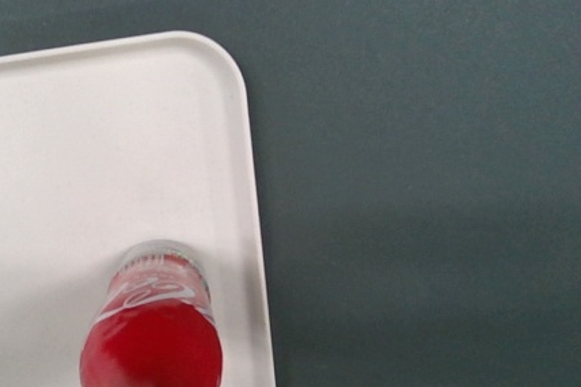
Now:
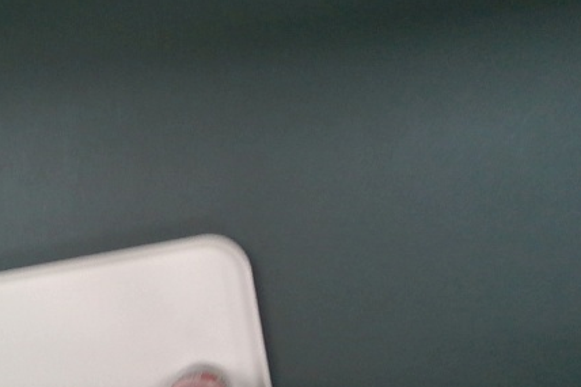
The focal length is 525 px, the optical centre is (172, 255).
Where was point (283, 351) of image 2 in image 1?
[282, 220]
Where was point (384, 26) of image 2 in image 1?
out of view
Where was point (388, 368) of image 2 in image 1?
[428, 248]
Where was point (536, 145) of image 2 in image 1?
out of view
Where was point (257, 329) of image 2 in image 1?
[248, 187]
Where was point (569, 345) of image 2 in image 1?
out of view
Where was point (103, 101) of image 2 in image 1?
out of view
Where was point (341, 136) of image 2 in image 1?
out of view
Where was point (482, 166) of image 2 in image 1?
out of view
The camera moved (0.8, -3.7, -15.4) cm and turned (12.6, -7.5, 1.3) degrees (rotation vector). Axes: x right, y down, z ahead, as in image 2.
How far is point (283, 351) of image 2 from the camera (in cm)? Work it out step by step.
Match in image 1: (282, 220)
Lens distortion: small
Without the rotation = (282, 220) rotated by (-12.6, 7.5, -1.3) degrees = (358, 334)
Disparity in x = 358 - 283 = 75 px
Pixels from centre = 358 - 172 = 186 px
Depth = (focal length * move right - pixels from centre * move ahead) / disparity = (525 * 0.8 - 186 * (-15.4)) / 75 = (420 - (-2864.4)) / 75 = 3284.4 / 75 = 43.8 cm
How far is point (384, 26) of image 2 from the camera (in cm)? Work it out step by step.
Match in image 1: out of view, so can't triangulate
Depth ~ 42.1 cm
